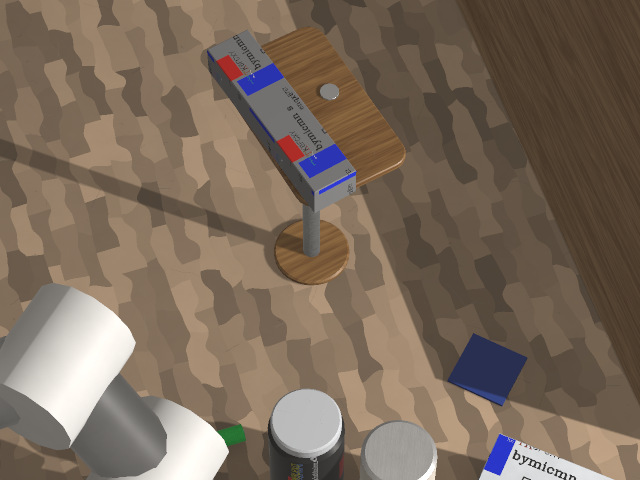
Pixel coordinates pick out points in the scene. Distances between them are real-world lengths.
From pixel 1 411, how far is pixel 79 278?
1.346ft

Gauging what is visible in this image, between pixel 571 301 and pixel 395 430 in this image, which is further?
pixel 571 301

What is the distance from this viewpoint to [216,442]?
6.120ft

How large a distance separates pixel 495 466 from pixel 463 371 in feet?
0.514

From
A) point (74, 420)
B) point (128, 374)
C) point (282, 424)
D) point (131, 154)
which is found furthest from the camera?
point (131, 154)

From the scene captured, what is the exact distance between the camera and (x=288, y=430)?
189.6cm

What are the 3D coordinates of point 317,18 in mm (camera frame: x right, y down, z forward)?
(-3, -260, 2328)

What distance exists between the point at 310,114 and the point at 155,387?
1.218 feet

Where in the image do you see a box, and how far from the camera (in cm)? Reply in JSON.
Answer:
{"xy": [282, 121], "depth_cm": 188.1}

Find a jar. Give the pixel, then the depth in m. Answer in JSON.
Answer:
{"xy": [306, 437], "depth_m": 1.892}

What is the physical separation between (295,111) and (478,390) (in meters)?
0.384

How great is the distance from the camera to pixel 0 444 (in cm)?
204.3

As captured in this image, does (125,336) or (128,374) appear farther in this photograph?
(128,374)

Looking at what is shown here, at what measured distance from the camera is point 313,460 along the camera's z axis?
189.9 centimetres

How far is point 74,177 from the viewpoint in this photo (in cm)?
221.3

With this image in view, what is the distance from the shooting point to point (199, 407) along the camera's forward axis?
81.29 inches

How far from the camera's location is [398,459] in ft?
6.277

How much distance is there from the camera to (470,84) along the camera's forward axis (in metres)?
2.279

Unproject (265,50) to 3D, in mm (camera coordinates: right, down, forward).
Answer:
(-54, -188, 1970)
